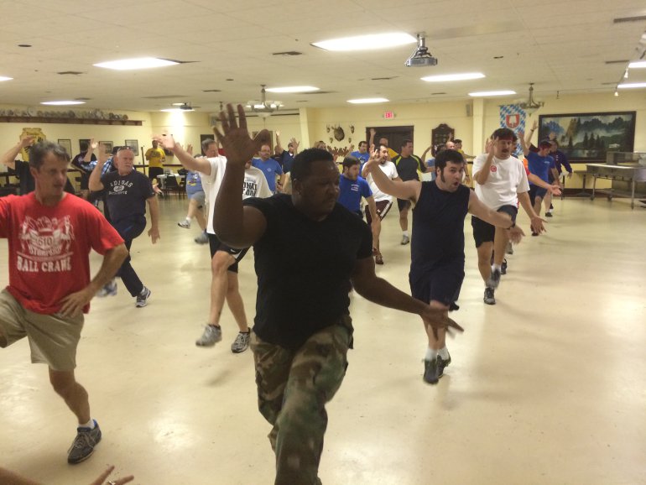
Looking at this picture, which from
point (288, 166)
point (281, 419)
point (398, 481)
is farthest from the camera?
point (288, 166)

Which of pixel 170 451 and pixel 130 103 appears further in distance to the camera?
pixel 130 103

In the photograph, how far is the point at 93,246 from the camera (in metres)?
2.58

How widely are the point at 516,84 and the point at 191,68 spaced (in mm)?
7946

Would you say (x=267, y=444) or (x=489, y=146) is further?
(x=489, y=146)

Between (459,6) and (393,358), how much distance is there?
353cm

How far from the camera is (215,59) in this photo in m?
8.01

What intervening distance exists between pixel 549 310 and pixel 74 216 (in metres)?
4.24

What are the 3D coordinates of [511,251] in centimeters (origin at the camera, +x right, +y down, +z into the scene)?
(274, 13, 755)

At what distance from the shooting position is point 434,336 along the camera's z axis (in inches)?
131

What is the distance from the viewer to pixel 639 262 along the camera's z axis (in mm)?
6848

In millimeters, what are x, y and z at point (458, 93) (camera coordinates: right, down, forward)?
(3848, -4230, 14742)

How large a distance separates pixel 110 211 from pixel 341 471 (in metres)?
3.74

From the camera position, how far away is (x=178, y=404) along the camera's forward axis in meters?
3.22

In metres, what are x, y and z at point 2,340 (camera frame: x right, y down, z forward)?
(-1.46, 0.45, 2.37)

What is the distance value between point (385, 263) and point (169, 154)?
15683 mm

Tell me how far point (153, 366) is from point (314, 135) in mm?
16674

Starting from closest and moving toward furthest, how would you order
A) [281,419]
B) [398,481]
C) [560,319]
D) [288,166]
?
[281,419], [398,481], [560,319], [288,166]

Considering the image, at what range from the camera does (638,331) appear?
435 centimetres

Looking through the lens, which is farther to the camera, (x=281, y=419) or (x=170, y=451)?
(x=170, y=451)

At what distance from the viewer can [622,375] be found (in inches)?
139

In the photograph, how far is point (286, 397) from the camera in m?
1.70

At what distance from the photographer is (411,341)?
4.26m
